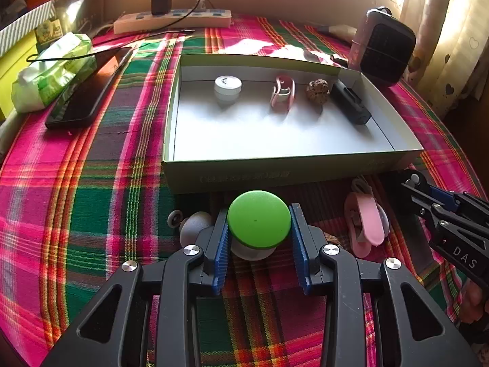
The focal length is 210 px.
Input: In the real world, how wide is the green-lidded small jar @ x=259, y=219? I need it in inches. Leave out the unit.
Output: 1.3
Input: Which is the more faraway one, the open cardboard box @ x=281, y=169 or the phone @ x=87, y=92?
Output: phone
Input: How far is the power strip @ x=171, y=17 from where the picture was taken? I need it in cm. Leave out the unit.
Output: 31.9
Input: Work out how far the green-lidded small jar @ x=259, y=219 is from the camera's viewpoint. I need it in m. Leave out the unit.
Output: 0.103
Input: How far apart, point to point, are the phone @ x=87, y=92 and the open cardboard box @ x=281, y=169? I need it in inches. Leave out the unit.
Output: 9.0
